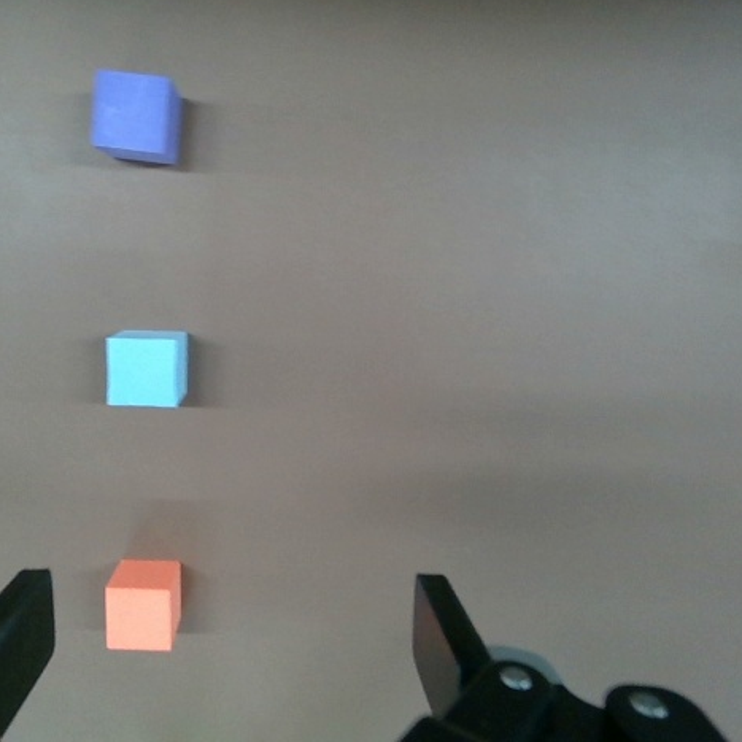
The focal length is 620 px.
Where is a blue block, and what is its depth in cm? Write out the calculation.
Position in the image: (146, 371)
Opposite edges: (105, 369), (188, 369)
Apparent span = 188 - 105 = 83 px
Real span ≈ 7.4 cm
Depth = focal length · real span / apparent span = 620 · 7.4 / 83 = 55.3 cm
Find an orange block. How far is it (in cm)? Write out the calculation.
Position in the image: (143, 604)
Opposite edges: (143, 560), (143, 650)
Apparent span = 650 - 560 = 90 px
Real span ≈ 8.4 cm
Depth = focal length · real span / apparent span = 620 · 8.4 / 90 = 57.9 cm
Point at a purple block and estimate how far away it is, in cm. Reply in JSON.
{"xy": [137, 113], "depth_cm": 50.0}
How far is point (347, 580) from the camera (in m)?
0.64
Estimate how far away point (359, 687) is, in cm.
65.6
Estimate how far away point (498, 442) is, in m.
0.61
